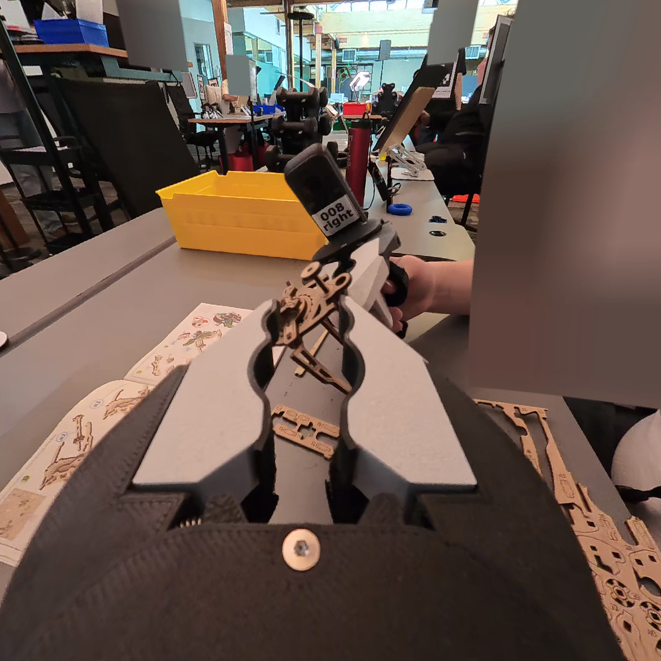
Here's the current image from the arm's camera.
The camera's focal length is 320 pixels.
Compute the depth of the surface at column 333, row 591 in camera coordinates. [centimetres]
4.6 cm
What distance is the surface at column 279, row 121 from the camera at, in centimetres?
106.2 cm
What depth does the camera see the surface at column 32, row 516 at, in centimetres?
19.6 cm
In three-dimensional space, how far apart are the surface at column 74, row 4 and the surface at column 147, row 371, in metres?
2.465 m
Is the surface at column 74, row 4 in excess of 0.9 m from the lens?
Yes
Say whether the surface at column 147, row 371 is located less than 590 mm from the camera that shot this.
Yes
